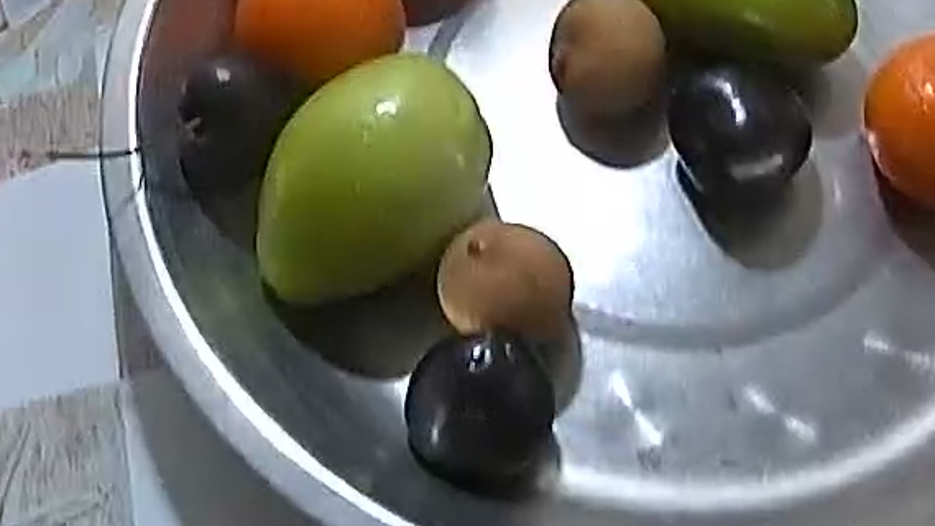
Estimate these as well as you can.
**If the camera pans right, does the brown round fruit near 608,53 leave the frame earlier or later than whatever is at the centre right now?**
later

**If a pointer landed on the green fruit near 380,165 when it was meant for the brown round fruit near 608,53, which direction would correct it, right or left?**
right

